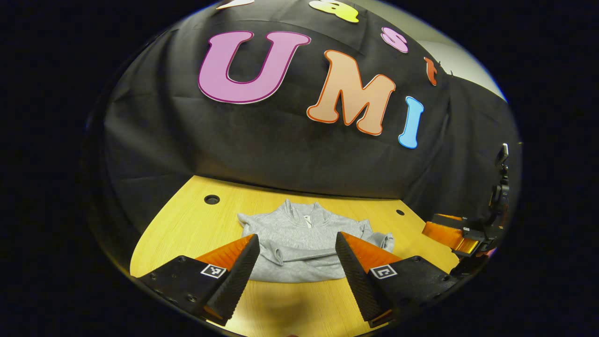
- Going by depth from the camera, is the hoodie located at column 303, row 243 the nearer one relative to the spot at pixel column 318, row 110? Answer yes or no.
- yes
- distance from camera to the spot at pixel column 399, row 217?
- 53.9 centimeters
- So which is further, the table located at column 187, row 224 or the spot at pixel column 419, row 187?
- the spot at pixel column 419, row 187
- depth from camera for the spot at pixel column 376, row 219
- 50.7 centimeters
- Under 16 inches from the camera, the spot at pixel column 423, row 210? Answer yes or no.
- no
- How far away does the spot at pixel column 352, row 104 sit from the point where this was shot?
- 40.9 centimeters
